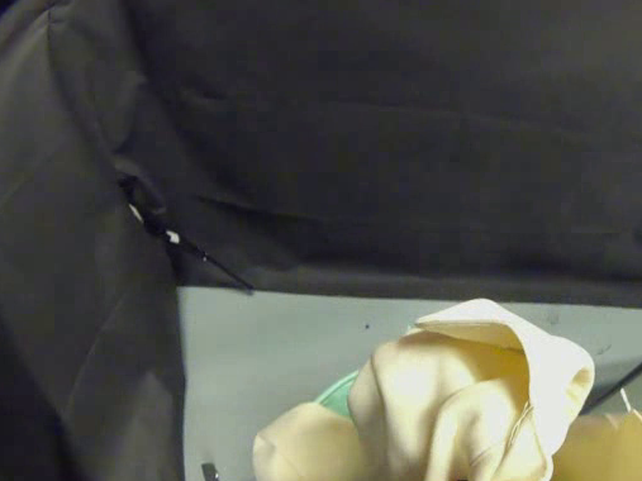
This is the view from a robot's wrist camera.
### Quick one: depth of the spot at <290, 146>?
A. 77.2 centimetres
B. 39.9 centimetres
A

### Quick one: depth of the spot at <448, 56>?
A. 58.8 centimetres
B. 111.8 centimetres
A

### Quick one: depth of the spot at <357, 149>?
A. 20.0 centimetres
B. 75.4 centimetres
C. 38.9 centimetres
B

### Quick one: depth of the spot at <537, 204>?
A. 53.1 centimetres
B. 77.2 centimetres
B

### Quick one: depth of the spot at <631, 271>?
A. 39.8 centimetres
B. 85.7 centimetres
B

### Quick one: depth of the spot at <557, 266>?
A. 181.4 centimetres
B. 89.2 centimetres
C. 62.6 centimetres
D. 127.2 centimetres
B

